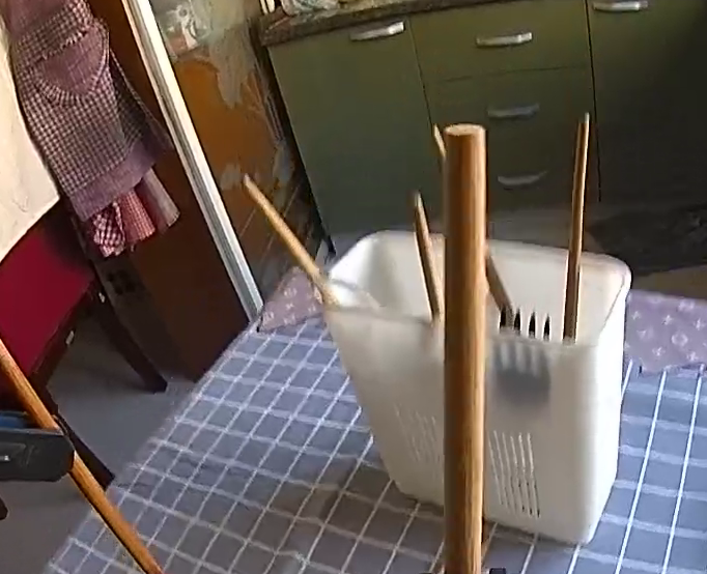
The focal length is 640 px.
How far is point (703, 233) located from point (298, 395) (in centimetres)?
164.9

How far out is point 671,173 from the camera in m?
1.769

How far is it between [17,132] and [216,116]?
0.477 metres

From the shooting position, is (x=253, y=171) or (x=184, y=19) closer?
(x=184, y=19)

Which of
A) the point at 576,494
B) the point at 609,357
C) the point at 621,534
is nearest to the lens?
the point at 609,357

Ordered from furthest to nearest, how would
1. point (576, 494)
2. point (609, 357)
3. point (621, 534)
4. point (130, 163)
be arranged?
point (130, 163)
point (621, 534)
point (576, 494)
point (609, 357)

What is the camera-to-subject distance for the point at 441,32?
5.406 feet

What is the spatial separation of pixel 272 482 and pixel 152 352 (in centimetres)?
150.2

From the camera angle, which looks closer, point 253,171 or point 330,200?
point 253,171

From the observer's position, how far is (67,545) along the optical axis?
1.447ft

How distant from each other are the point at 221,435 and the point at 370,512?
0.518 ft

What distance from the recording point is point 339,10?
172.2 centimetres

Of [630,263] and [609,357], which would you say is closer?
[609,357]

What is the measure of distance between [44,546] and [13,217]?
85.2 cm

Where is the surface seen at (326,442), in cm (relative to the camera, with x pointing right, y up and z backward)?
(-2.1, -11.1, -45.1)

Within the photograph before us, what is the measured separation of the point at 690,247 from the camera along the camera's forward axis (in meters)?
1.693

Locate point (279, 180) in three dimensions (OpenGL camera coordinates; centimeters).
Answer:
(-21.6, 31.1, -183.0)

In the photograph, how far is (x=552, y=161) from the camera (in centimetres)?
182.7

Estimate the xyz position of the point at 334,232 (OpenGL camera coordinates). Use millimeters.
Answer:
(-65, 181, -2109)

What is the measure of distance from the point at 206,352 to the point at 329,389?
127.7cm

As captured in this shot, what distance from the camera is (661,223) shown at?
5.941ft

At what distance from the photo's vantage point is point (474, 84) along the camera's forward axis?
1725mm

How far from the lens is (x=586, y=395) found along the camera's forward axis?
0.827ft
